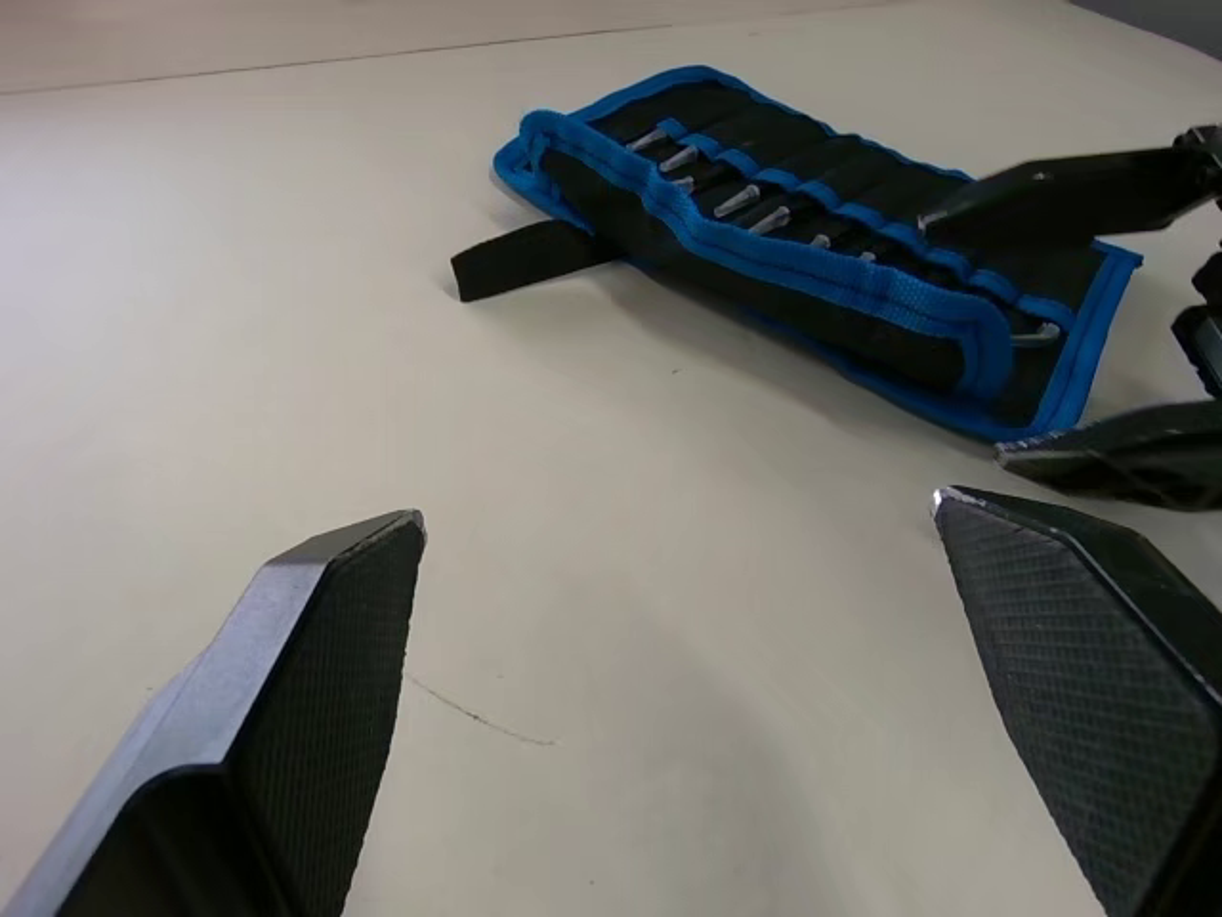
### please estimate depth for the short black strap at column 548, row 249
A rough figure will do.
Depth: 23cm.

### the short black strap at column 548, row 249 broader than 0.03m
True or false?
False.

